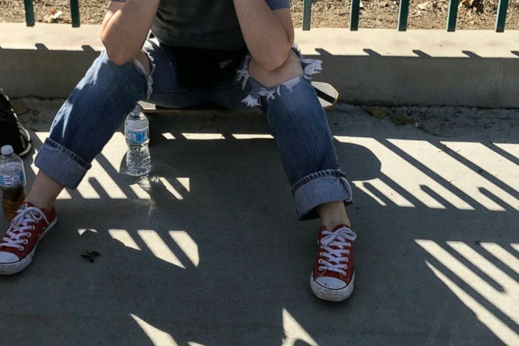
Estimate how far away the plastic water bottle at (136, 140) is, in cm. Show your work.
Endpoints: (137, 104), (140, 176)
Physical span ≈ 32.4 cm
Span in the image = √((140 - 137)² + (176 - 104)²) = 72 px
Focal length ≈ 800 px
Depth = focal length · physical span / span in the image = 800 · 32.4 / 72 = 360.0 cm
